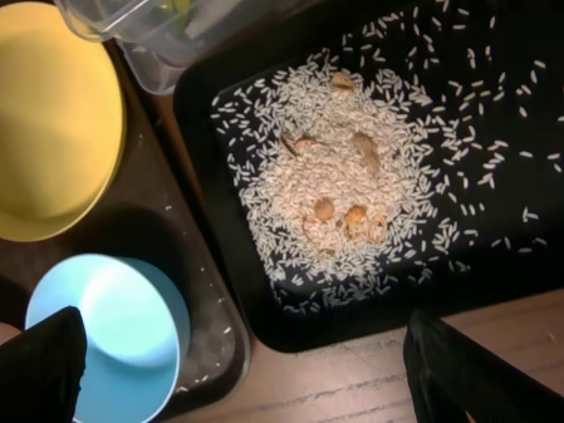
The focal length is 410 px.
Will the fingertips go beyond the bowl @ column 127, row 299 if the gripper is pushed forward 4 in?
(A) Yes
(B) No
Answer: B
Compared with the bowl @ column 127, row 299, is the yellow plate @ column 27, row 109 further right or left in the photo?
(A) left
(B) right
Answer: A
In this photo, would you say the yellow plate @ column 27, row 109 is down or up from the bowl @ column 127, row 299?
(A) down
(B) up
Answer: B
